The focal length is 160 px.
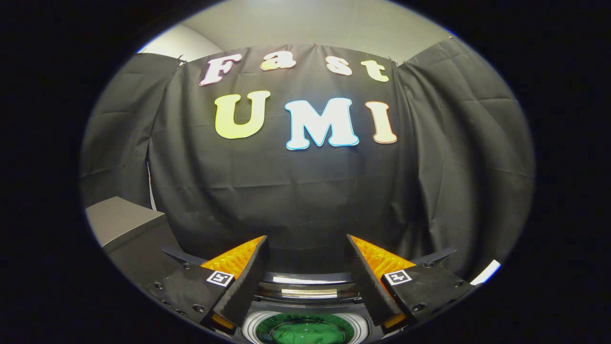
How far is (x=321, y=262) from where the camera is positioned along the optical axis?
67.3 centimetres

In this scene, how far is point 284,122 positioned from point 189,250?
971mm

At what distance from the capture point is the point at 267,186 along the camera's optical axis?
0.66 metres

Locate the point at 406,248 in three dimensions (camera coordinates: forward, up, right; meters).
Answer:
(0.691, -0.466, 0.563)

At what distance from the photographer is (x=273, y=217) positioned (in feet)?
2.15

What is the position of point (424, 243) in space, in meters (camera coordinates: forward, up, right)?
(0.600, -0.403, 0.619)

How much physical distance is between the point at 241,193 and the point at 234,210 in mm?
100

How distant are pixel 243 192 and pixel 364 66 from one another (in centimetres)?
109.7

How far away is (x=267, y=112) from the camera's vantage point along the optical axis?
677 millimetres

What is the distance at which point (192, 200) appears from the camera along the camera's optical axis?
617 millimetres

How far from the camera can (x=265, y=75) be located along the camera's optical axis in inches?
26.69

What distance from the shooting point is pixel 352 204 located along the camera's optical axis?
0.68 m

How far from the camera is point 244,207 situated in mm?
647

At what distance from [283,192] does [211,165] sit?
0.38 meters

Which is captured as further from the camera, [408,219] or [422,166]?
[408,219]

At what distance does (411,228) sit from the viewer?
705mm

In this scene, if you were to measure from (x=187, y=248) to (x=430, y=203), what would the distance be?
4.295 feet

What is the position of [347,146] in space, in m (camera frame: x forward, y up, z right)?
(0.675, 0.163, 0.168)

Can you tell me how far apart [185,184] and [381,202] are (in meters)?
0.99
